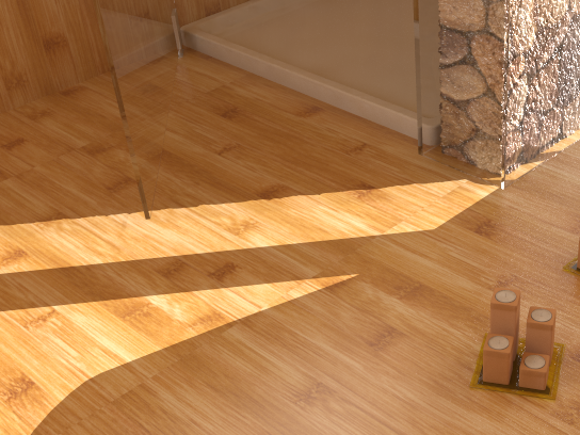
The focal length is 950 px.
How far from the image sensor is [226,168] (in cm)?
222

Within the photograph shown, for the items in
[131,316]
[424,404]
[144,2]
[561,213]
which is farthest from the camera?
[144,2]

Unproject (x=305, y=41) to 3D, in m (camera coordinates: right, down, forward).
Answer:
(0.05, -0.51, 2.78)

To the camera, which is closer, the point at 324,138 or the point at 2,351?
the point at 2,351

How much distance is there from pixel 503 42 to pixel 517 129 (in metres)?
0.21

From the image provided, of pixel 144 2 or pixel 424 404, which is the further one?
pixel 144 2

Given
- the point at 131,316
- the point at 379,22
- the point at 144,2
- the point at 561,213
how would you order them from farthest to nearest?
the point at 379,22
the point at 144,2
the point at 561,213
the point at 131,316

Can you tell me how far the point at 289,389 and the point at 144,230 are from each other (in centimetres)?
61

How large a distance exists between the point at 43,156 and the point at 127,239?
48cm

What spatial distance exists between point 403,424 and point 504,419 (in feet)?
0.53

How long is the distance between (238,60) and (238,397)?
1.34 metres

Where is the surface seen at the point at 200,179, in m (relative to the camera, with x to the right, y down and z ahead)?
(-0.20, -0.08, 2.19)

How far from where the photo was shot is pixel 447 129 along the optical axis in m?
2.08

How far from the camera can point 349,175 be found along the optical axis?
7.03 ft

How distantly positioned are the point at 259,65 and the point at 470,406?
1394 millimetres

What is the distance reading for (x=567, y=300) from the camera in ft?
5.52

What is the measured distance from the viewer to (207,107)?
2510 mm

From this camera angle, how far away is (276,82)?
8.52 feet

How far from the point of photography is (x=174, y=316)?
5.82ft

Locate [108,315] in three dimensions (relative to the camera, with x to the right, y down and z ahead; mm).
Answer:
(-337, 183, 1801)

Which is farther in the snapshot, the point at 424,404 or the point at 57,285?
the point at 57,285

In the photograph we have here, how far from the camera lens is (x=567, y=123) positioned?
6.92 feet

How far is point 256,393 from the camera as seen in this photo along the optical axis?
1571mm
